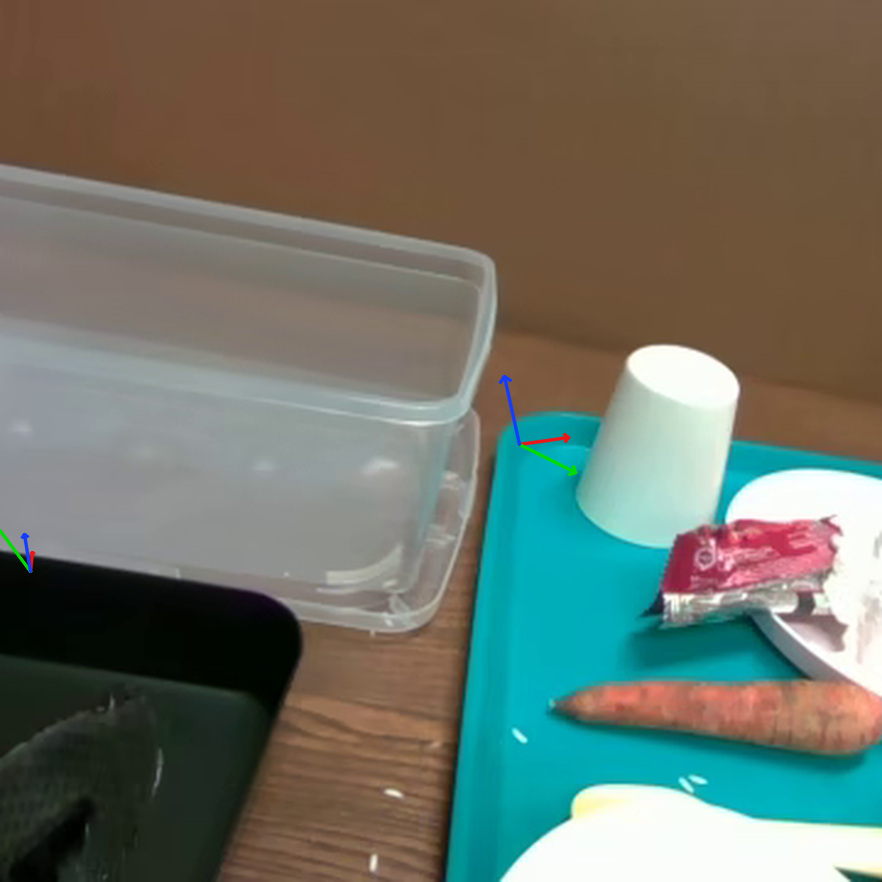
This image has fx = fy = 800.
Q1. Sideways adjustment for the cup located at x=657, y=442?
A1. 5.6 cm right, approximately.

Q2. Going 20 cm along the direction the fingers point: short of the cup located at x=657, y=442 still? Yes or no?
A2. yes

